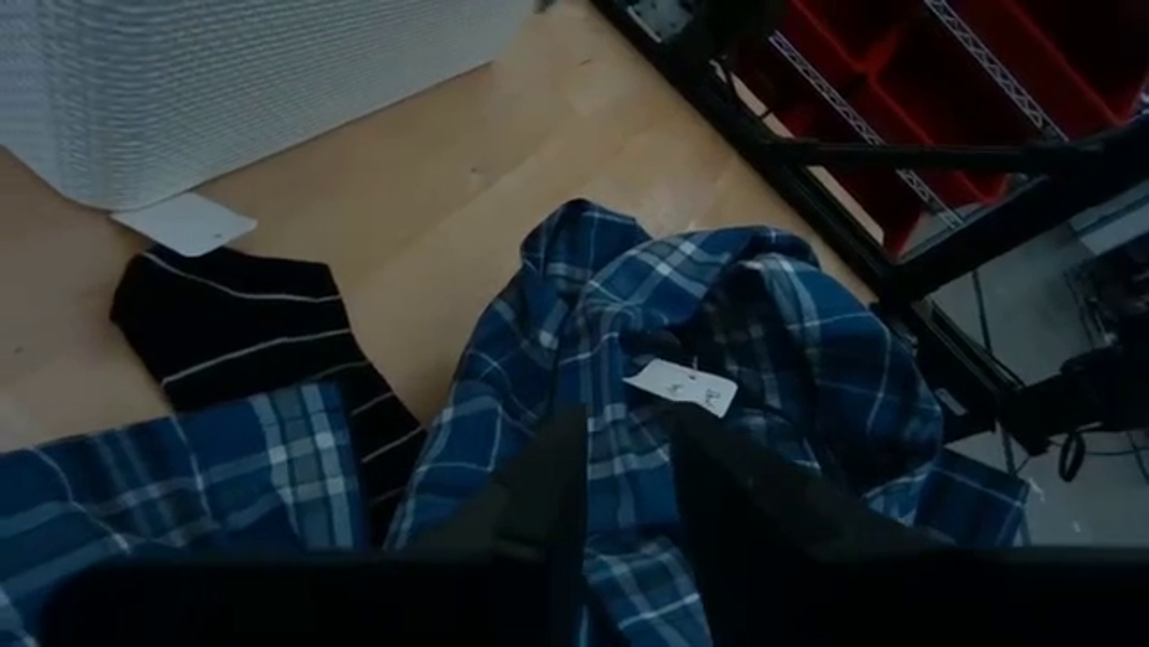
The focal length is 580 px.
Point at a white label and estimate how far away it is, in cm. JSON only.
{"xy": [675, 383], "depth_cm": 21.8}
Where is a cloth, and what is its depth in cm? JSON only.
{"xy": [835, 398], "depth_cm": 24.0}
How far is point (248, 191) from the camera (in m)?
0.286
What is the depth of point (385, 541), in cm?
21.4
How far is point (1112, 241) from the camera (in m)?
4.893
